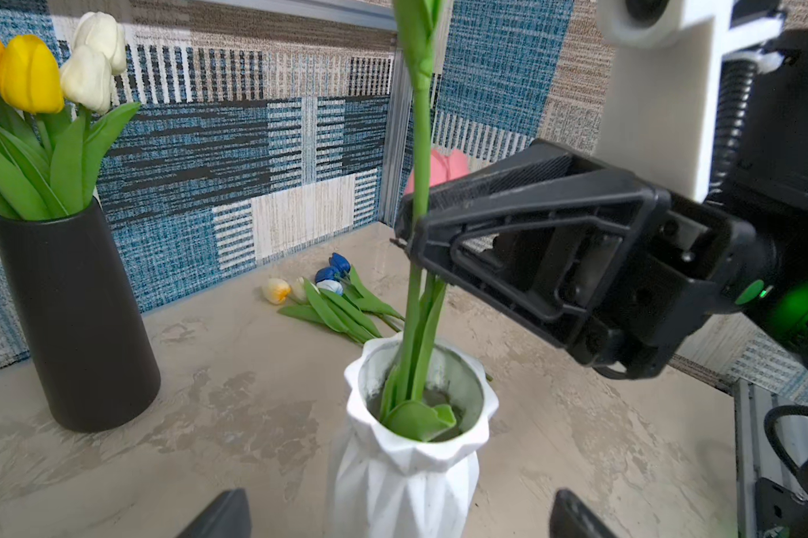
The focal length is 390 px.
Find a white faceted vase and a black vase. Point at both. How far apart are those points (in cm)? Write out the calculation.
White faceted vase: pixel (403, 483), depth ≈ 16.0 cm
Black vase: pixel (61, 262), depth ≈ 31.3 cm
Gap across the image ≈ 28.8 cm
Depth gap = 31.3 - 16.0 = 15.3 cm
Straight-line distance = √(gap across the image² + depth gap²) = √(28.8² + 15.3²) = 32.6 cm
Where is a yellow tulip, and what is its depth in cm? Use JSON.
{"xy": [31, 92], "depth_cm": 26.0}
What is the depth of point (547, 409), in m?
0.512
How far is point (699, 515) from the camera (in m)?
0.420
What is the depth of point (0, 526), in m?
0.320
